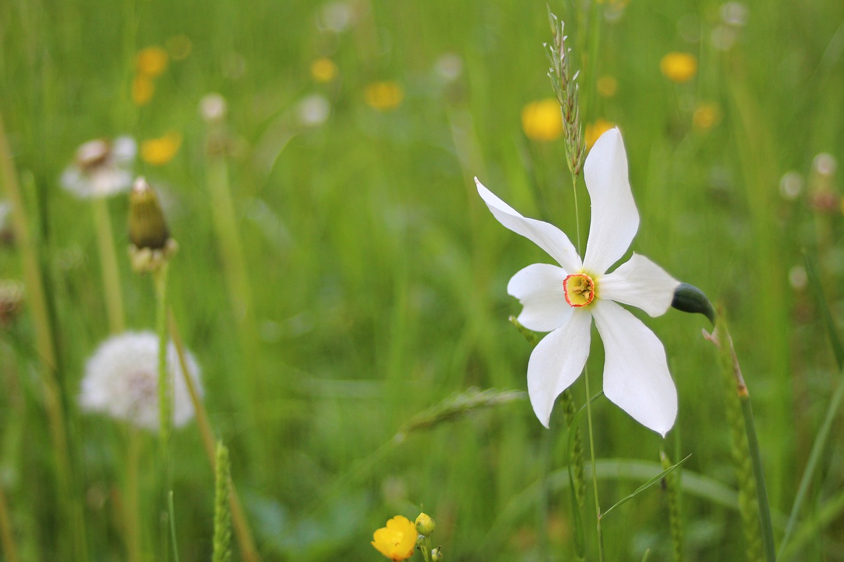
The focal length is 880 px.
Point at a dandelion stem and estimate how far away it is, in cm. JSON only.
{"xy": [163, 353], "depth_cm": 21.2}
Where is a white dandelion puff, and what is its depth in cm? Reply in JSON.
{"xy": [136, 381], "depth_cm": 31.8}
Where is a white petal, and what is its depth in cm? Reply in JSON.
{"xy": [608, 203], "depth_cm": 17.7}
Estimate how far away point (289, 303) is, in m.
0.459
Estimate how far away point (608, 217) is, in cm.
17.8
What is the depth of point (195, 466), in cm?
35.3
